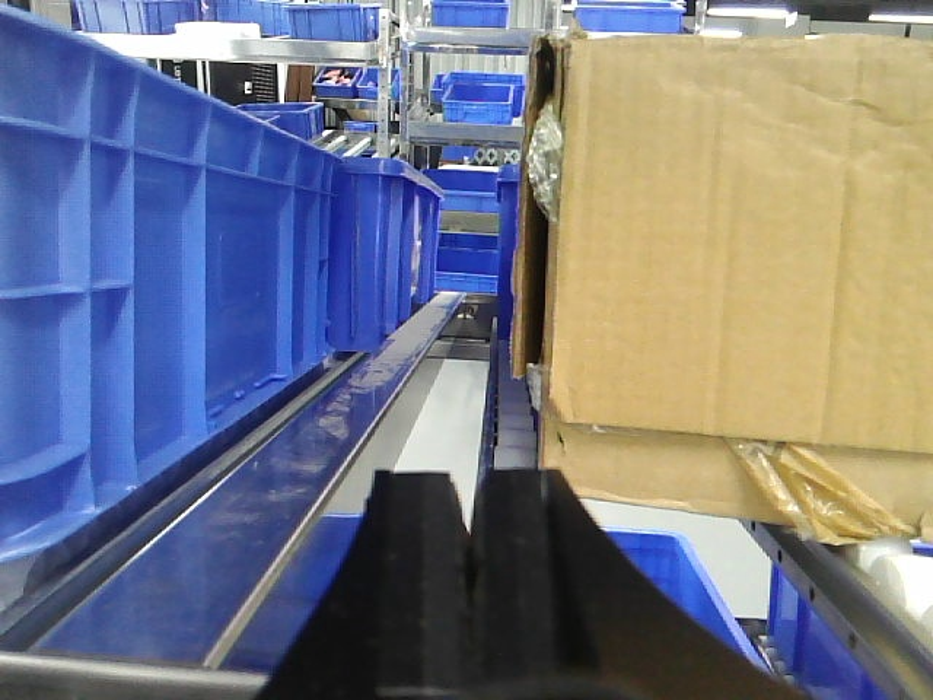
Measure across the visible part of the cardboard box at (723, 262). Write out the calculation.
Physical size ≈ 18.7 cm
Endpoints: (723, 41), (723, 514)
Size in pixels = 514 - 41 = 473 px
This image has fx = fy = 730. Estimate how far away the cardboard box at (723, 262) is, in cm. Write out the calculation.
Distance = focal length × physical size / size in pixels = 730 × 18.7 / 473 = 28.9 cm
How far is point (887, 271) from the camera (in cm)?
27.2
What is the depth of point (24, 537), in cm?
22.6
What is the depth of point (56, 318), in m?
0.234
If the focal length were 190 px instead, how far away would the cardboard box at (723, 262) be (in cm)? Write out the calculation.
Distance = focal length × physical size / size in pixels = 190 × 18.7 / 473 = 7.5 cm
